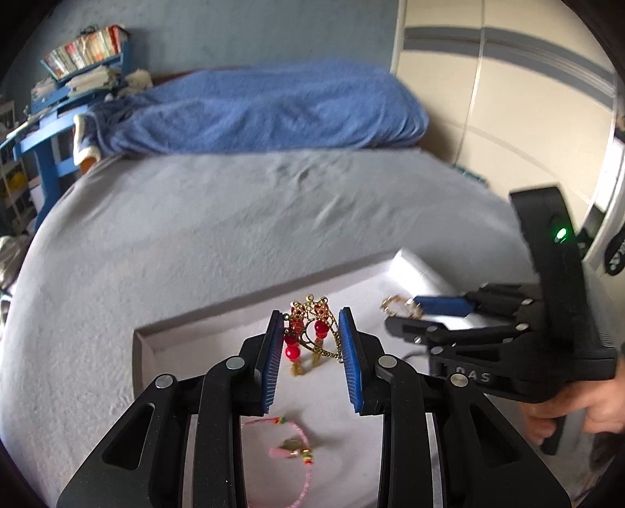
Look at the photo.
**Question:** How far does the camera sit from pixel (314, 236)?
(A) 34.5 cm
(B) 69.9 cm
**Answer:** (A) 34.5 cm

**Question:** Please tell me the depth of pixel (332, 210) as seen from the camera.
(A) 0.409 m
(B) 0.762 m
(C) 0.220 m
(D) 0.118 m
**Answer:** (A) 0.409 m

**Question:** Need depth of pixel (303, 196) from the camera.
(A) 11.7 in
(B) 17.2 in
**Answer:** (B) 17.2 in

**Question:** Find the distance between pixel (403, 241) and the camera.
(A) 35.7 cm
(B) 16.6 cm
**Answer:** (A) 35.7 cm

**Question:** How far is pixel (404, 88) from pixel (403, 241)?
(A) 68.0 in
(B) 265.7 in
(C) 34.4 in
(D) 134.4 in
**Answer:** (C) 34.4 in

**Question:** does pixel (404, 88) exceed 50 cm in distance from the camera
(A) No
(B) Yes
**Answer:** (B) Yes

